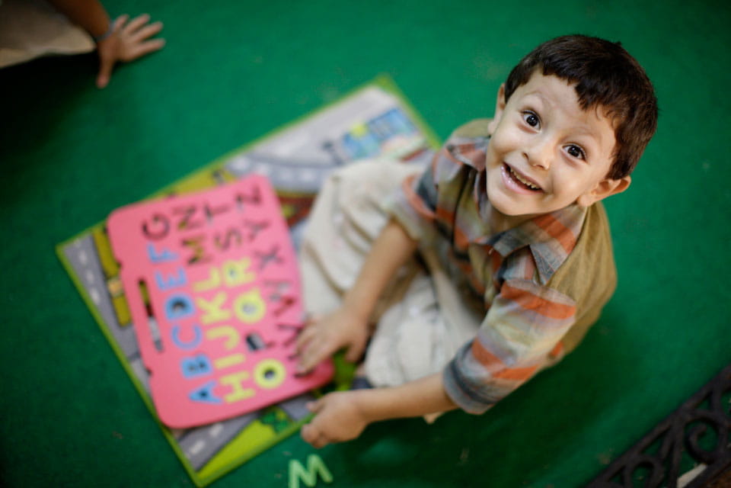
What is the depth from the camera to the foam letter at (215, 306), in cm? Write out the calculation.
Edges: (200, 318), (230, 311)
Real size across the view ≈ 5.1 cm
Apparent size = √((230 - 200)² + (318 - 311)²) = 31 px
Focal length ≈ 560 px
Depth = focal length × real size / apparent size = 560 × 5.1 / 31 = 92.1 cm
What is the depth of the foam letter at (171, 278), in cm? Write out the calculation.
Edges: (155, 282), (186, 276)
Real size across the view ≈ 5.1 cm
Apparent size = √((186 - 155)² + (282 - 276)²) = 32 px
Depth = focal length × real size / apparent size = 560 × 5.1 / 32 = 89.2 cm
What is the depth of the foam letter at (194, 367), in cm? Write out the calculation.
Edges: (181, 369), (210, 362)
Real size across the view ≈ 4.7 cm
Apparent size = √((210 - 181)² + (369 - 362)²) = 30 px
Depth = focal length × real size / apparent size = 560 × 4.7 / 30 = 87.7 cm
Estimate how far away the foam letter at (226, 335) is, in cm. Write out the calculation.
Edges: (209, 329), (237, 345)
Real size across the view ≈ 5.3 cm
Apparent size = √((237 - 209)² + (345 - 329)²) = 32 px
Depth = focal length × real size / apparent size = 560 × 5.3 / 32 = 92.8 cm
